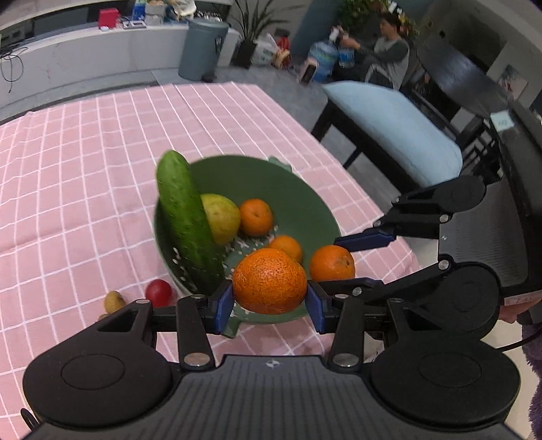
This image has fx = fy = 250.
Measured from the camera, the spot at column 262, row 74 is 1786 mm away.
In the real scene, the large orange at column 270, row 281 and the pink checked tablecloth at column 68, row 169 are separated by 355 mm, point to point.
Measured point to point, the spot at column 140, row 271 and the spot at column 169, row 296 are 50 mm apart.
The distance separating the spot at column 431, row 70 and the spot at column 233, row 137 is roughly 806 mm.
